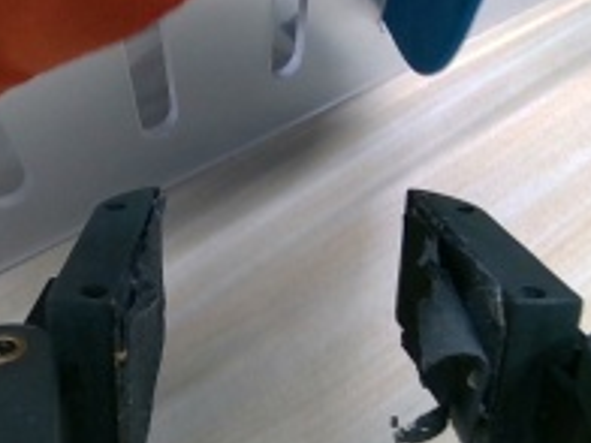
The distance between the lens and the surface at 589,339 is 7.7 centimeters.
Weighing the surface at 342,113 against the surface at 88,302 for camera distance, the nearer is the surface at 88,302.
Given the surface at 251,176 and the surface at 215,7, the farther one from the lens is the surface at 251,176.
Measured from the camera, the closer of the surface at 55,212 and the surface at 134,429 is the surface at 134,429.
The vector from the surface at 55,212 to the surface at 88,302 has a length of 9.5 centimeters.
